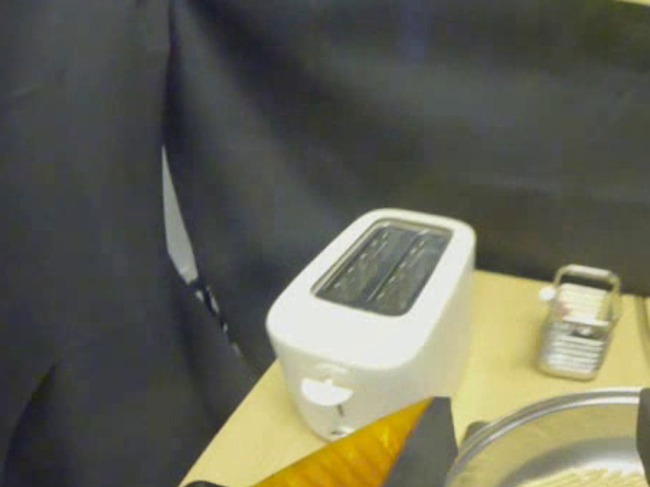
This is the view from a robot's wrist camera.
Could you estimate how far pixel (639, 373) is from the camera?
45.8 centimeters
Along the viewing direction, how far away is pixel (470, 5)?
49.4 centimeters
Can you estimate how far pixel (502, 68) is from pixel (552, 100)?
8.2 centimeters
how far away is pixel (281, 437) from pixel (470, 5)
64.2 centimeters
